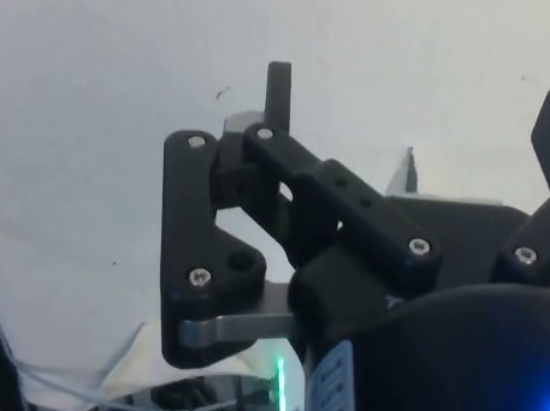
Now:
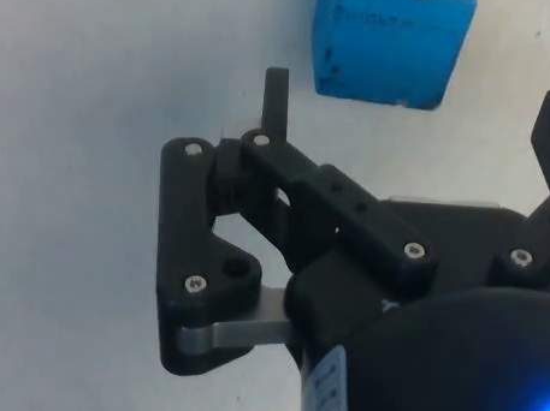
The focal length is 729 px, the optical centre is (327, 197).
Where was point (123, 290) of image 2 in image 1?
[154, 106]
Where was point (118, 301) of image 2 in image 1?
[150, 116]
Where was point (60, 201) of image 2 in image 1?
[110, 21]
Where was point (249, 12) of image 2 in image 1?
out of view
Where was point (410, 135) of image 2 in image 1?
out of view
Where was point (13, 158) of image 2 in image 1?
out of view
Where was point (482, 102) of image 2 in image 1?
out of view
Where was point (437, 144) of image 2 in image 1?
out of view
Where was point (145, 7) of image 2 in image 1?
out of view
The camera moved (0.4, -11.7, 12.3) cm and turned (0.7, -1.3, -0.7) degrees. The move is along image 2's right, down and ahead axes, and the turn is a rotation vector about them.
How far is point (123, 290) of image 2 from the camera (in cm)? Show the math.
In image 1: (154, 106)
Lens distortion: small
Without the rotation = (154, 106) rotated by (-0.7, 1.3, 0.7) degrees = (173, 113)
Parallax in y = 113 - 290 = -177 px
Pixels from centre = 113 - 197 = -84 px
Depth = (focal length * move down - pixels from centre * move ahead) / parallax = (729 * (-11.7) - (-84) * 12.3) / (-177) = (-8529.3 - (-1033.2)) / (-177) = -7496.1 / (-177) = 42.4 cm
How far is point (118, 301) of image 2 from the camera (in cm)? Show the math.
In image 1: (150, 116)
Lens distortion: small
Without the rotation = (150, 116) rotated by (-0.7, 1.3, 0.7) degrees = (169, 123)
Parallax in y = 123 - 301 = -178 px
Pixels from centre = 123 - 197 = -74 px
Depth = (focal length * move down - pixels from centre * move ahead) / parallax = (729 * (-11.7) - (-74) * 12.3) / (-178) = (-8529.3 - (-910.2)) / (-178) = -7619.1 / (-178) = 42.8 cm
